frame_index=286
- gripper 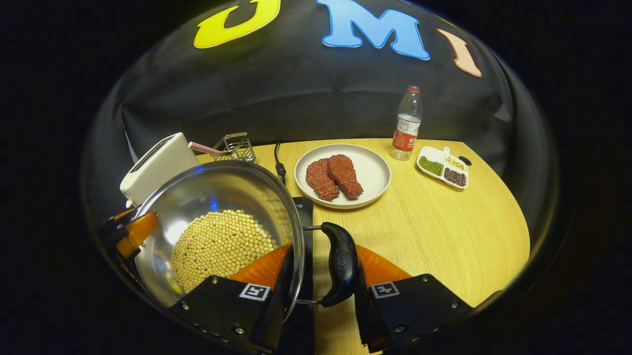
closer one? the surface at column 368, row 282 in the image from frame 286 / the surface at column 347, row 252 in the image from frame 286 The surface at column 368, row 282 in the image from frame 286
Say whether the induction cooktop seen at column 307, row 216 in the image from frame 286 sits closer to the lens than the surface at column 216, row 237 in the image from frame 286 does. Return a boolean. False
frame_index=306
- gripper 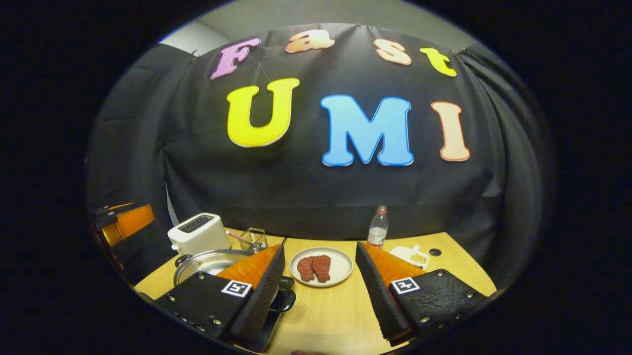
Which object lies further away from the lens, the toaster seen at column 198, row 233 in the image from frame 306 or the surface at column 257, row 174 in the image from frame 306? The surface at column 257, row 174 in the image from frame 306
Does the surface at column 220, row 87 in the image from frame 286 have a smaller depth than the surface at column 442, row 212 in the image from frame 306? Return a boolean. True
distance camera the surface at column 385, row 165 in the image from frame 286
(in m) 0.335 meters
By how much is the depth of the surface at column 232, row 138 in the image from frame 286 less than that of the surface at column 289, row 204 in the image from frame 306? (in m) 0.235 meters
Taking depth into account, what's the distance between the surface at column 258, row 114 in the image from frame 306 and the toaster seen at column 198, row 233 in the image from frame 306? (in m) 0.535 meters
